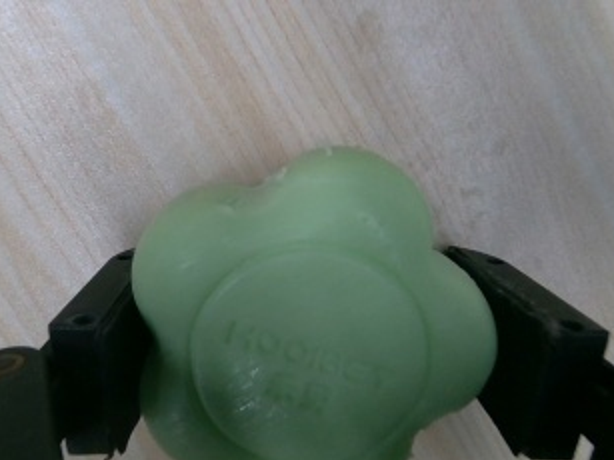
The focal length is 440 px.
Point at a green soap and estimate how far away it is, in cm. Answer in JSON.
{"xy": [321, 325], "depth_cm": 6.3}
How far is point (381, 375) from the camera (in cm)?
6.4
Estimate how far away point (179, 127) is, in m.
0.095
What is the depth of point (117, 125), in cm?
9.5
